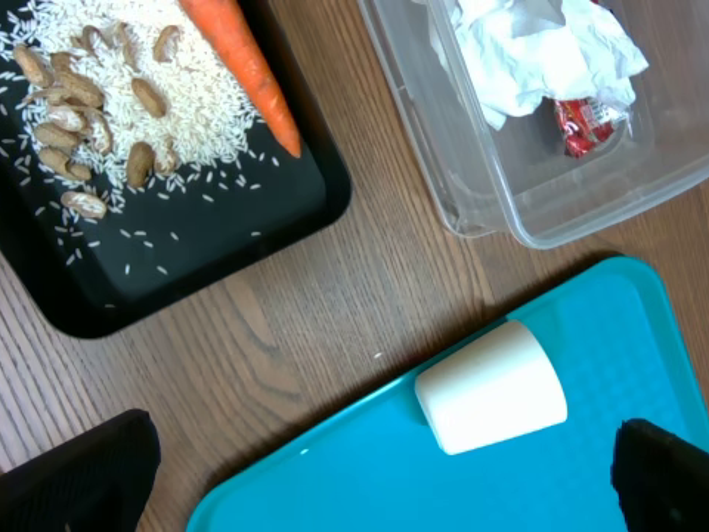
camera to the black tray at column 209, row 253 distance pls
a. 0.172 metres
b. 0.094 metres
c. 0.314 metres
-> c.
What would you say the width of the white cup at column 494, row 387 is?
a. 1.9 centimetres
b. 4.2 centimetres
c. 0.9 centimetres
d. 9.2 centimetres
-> d.
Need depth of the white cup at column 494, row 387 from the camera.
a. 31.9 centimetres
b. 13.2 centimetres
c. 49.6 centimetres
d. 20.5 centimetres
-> a.
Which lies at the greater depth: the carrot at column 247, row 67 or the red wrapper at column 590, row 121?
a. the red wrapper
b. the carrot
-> a.
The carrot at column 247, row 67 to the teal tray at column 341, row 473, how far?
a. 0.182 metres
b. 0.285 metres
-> b.
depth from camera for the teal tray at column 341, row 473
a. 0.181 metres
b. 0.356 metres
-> b.
